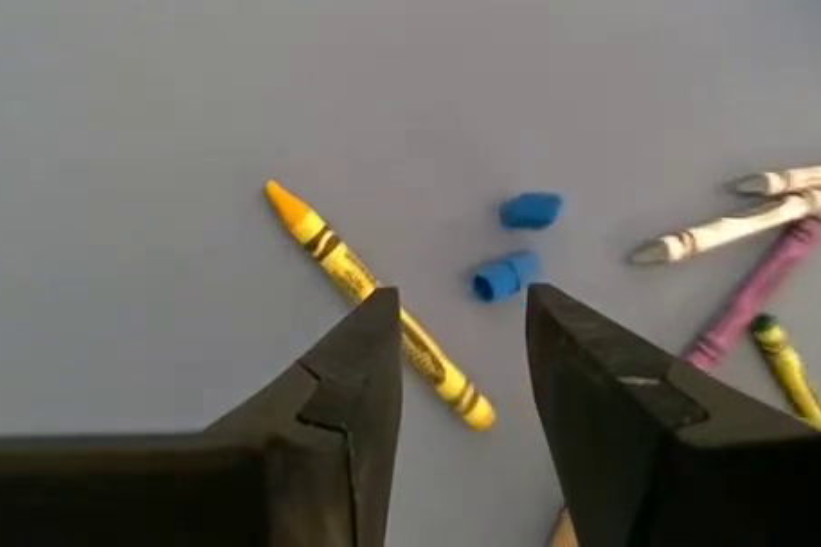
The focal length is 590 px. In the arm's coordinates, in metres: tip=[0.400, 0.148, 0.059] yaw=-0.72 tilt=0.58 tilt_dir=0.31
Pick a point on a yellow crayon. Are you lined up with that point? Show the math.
Yellow crayon: pixel (310, 231)
Going straight down, the gripper lands at: (369, 311)
Offset right in the image ≈ -0.019 m
Offset up in the image ≈ 0.022 m
Image right, in the arm's axes = (cos(yaw), sin(yaw)) = (cos(-0.72), sin(-0.72)) = (0.752, -0.659)
Image up, in the arm's axes = (-sin(yaw), cos(yaw)) = (0.659, 0.752)
Move = offset right * image right + offset up * image up = -0.019 * (0.752, -0.659) + 0.022 * (0.659, 0.752) = (0.000, 0.029) m
Goal = tip + move = (0.400, 0.148) + (0.000, 0.029) = (0.400, 0.177) m
Distance to move = sqrt(0.000^2 + 0.029^2) = 0.029 m
Lined up (within 0.02 m)? 0.029 >= 0.02, so no
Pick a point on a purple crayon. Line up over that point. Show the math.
Purple crayon: pixel (803, 234)
Going straight down, the gripper lands at: (369, 311)
Offset right in the image ≈ 0.168 m
Offset up in the image ≈ 0.027 m
Image right, in the arm's axes = (cos(yaw), sin(yaw)) = (cos(-0.72), sin(-0.72)) = (0.752, -0.659)
Image up, in the arm's axes = (-sin(yaw), cos(yaw)) = (0.659, 0.752)
Move = offset right * image right + offset up * image up = 0.168 * (0.752, -0.659) + 0.027 * (0.659, 0.752) = (0.144, -0.090) m
Goal = tip + move = (0.400, 0.148) + (0.144, -0.090) = (0.544, 0.058) m
Distance to move = sqrt(0.144^2 + (-0.090)^2) = 0.170 m
Lined up to begin with (within 0.02 m)? 0.170 >= 0.02, so no
